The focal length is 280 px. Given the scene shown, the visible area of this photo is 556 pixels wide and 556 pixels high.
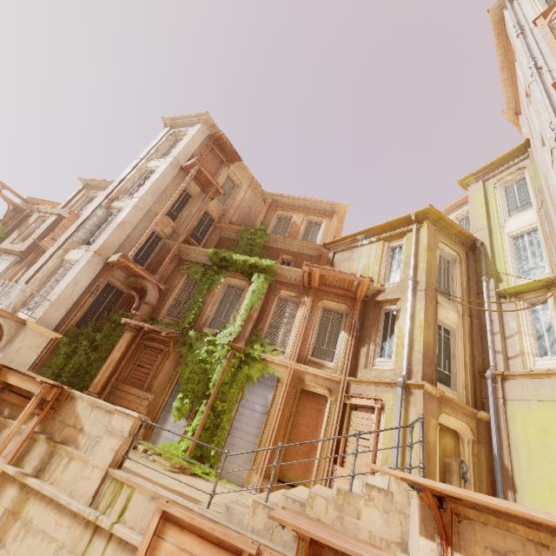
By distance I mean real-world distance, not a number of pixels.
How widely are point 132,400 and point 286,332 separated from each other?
7043mm

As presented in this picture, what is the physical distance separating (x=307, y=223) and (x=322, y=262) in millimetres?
4099

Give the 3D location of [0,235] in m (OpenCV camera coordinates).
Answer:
(-22.14, -3.36, 22.17)

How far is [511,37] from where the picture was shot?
12188 millimetres

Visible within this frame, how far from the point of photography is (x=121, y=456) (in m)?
5.98

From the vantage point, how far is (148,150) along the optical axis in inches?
731

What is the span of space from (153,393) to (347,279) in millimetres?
9631

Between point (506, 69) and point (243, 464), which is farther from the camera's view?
point (506, 69)

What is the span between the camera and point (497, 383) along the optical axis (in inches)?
402

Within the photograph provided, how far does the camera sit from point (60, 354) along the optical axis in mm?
11641

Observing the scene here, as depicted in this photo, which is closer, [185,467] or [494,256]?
[185,467]

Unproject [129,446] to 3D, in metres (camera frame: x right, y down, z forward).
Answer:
(-3.20, 3.65, 6.00)

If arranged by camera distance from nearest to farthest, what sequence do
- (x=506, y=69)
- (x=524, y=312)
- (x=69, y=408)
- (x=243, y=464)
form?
(x=69, y=408) → (x=243, y=464) → (x=524, y=312) → (x=506, y=69)

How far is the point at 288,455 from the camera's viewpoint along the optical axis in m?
10.5

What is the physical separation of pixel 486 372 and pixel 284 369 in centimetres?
771

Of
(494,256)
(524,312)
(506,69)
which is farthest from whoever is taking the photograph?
(506,69)

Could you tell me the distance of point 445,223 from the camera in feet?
44.6

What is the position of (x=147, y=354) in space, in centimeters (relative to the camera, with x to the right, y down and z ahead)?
(-602, 354, 1280)

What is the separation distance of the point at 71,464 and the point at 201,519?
323 cm

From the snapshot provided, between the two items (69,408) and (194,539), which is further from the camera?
(69,408)

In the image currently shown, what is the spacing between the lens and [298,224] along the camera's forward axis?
19578 millimetres

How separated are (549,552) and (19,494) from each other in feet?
28.7

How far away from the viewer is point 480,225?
47.9 ft
